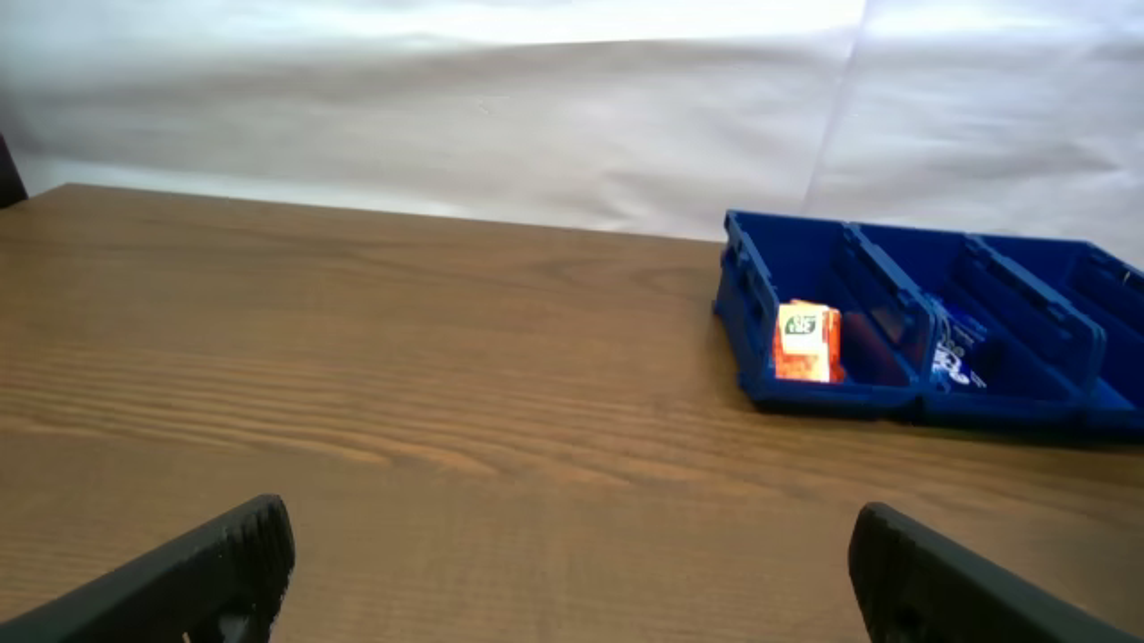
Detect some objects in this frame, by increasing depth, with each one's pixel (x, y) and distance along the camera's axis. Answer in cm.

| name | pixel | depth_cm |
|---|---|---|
| blue plastic bin | [1044, 367] | 36.7 |
| orange tic tac box | [807, 336] | 37.8 |
| blue snack package | [966, 349] | 41.4 |
| blue plastic bin | [1105, 288] | 42.4 |
| blue plastic bin | [767, 259] | 46.9 |

